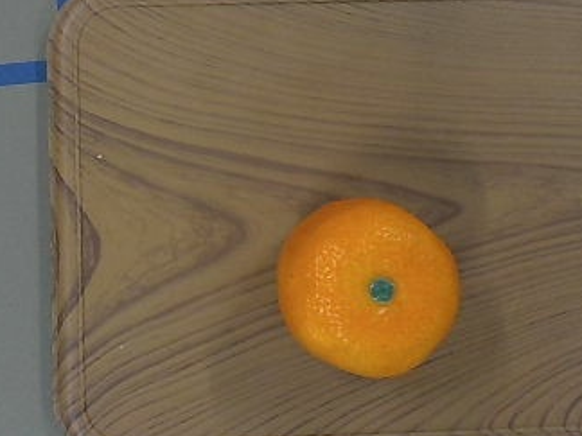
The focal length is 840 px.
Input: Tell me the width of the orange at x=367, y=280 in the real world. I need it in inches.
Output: Approximately 2.8in.
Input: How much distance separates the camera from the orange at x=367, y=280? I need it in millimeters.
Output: I'd estimate 327mm.
